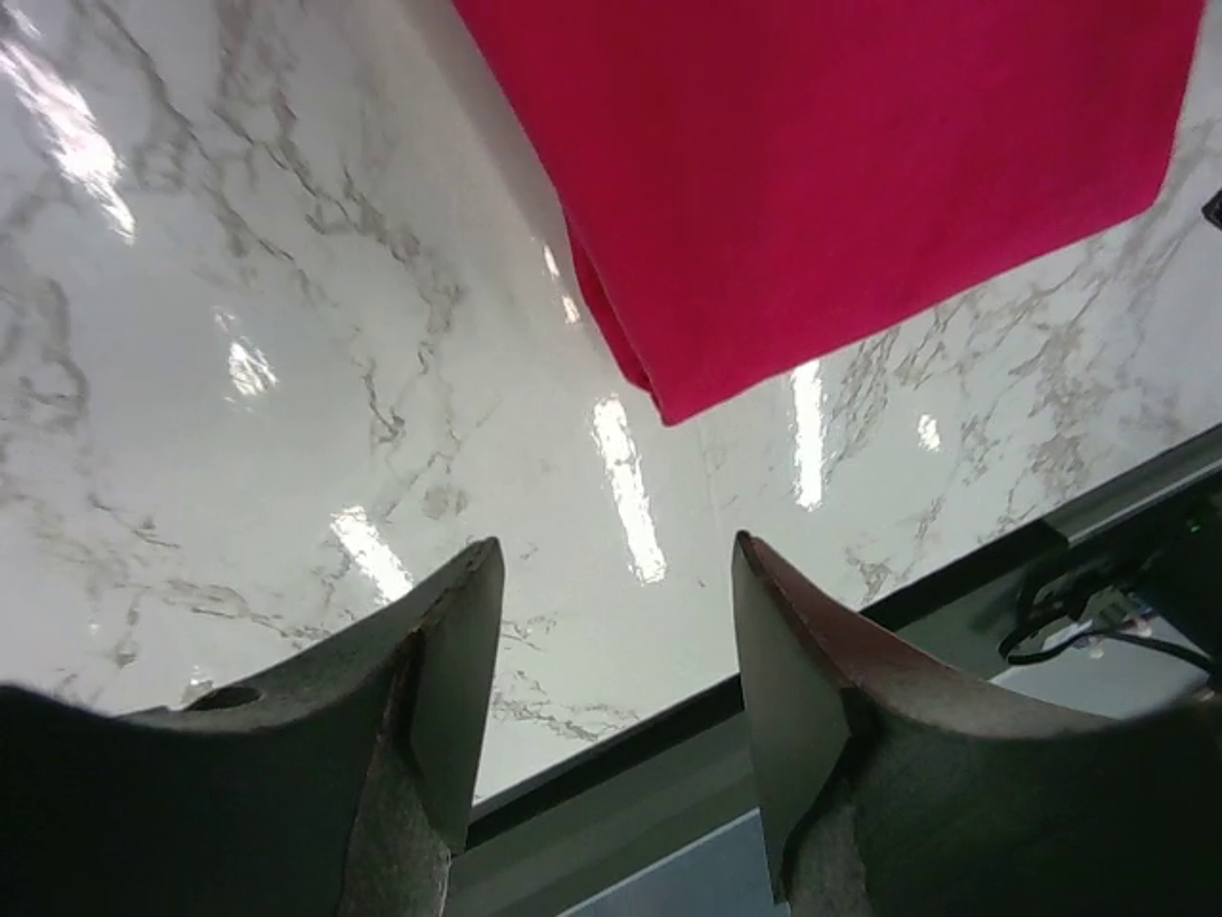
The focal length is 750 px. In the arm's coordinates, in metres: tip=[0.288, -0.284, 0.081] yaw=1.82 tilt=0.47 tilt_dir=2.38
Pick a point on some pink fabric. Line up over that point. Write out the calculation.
Pink fabric: pixel (783, 172)
Spot straight below the gripper: (516, 395)
Gap right in the picture ≈ 0.054 m
Gap up in the picture ≈ 0.058 m
Picture right, in the arm's axes = (cos(yaw), sin(yaw)) = (cos(1.82), sin(1.82)) = (-0.247, 0.969)
Picture up, in the arm's axes = (-sin(yaw), cos(yaw)) = (-0.969, -0.247)
Move = gap right × picture right + gap up × picture up = 0.054 × (-0.247, 0.969) + 0.058 × (-0.969, -0.247) = (-0.070, 0.038) m
Target = tip + move = (0.288, -0.284) + (-0.070, 0.038) = (0.218, -0.246) m
Length of the move = √((-0.070)² + 0.038²) = 0.080 m
Lined up before moving (within 0.02 m)? 0.080 ≥ 0.02, so no
